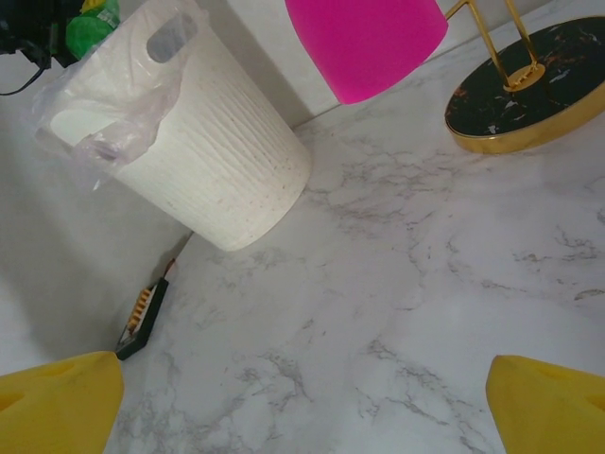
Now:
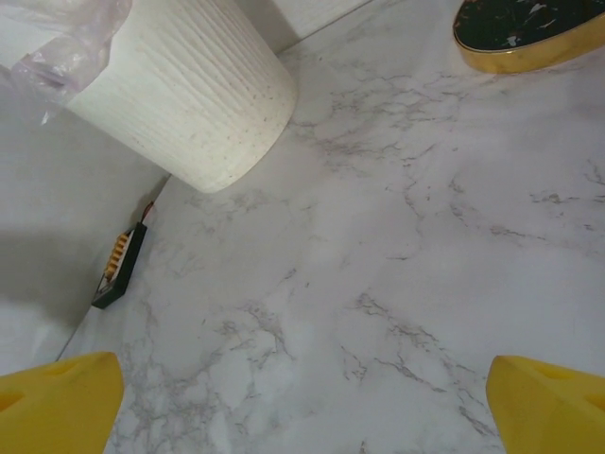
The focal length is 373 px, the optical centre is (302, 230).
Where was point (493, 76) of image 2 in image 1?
[480, 155]
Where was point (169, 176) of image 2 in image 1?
[191, 235]
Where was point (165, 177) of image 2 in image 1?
[186, 236]
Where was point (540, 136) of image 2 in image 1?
[519, 206]
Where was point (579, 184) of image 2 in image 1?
[551, 246]
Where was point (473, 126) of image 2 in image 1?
[464, 196]
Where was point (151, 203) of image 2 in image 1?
[173, 260]
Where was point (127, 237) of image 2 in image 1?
[149, 292]
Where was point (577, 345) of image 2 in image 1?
hidden
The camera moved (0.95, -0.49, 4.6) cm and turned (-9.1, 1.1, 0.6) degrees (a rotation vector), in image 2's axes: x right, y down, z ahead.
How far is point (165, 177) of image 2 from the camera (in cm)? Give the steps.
In image 1: (186, 236)
Lens distortion: small
Without the rotation = (186, 236) rotated by (9.1, -1.1, -0.6) degrees = (177, 178)
Parallax in x = 177 - 165 = 12 px
Pixels from centre = 177 - 302 = -125 px
Depth = (focal length × move right - pixels from centre × move ahead) / parallax = (373 × 0.95 - (-125) × 4.6) / 12 = (354.35 - (-575)) / 12 = 929.35 / 12 = 77.4 cm
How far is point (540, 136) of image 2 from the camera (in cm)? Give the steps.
In image 1: (519, 206)
Lens distortion: small
Without the rotation = (519, 206) rotated by (9.1, -1.1, -0.6) degrees = (514, 144)
Parallax in x = 514 - 540 = -26 px
Pixels from centre = 514 - 302 = 212 px
Depth = (focal length × move right - pixels from centre × move ahead) / parallax = (373 × 0.95 - 212 × 4.6) / (-26) = (354.35 - 975.2) / (-26) = -620.85 / (-26) = 23.9 cm
